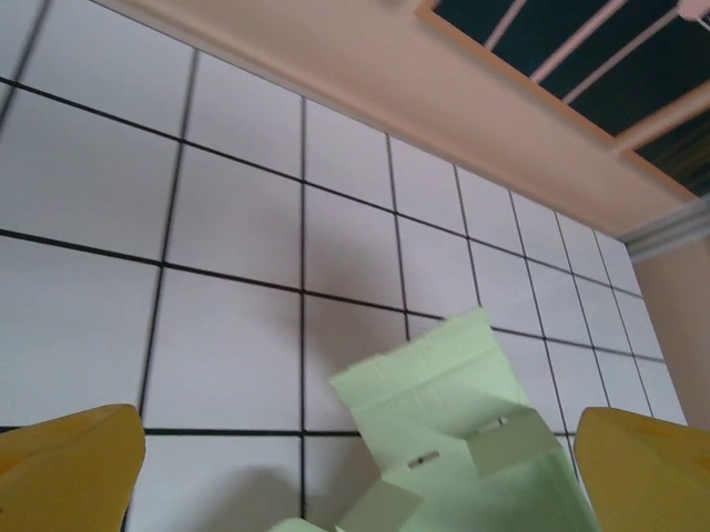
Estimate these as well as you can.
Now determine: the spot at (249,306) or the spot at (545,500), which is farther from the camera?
The spot at (249,306)
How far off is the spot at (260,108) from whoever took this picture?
37.5 cm
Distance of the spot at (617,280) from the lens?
64.9 cm
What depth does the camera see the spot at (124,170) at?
28.6 cm
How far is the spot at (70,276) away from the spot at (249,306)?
10.6 cm
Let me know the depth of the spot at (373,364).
24.1 cm
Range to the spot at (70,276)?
24.5 cm
